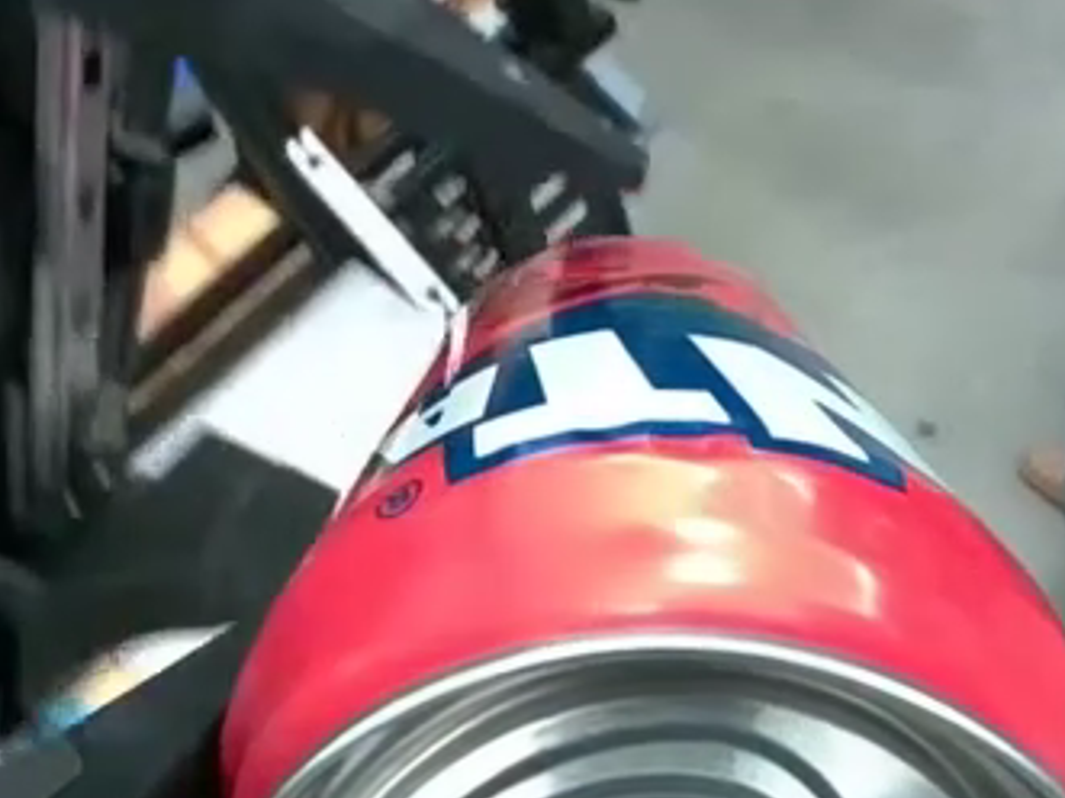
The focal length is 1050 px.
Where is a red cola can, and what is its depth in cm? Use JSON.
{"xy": [677, 780], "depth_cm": 6.4}
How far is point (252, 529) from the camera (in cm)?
18.9
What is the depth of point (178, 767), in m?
0.070
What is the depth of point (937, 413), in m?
1.475
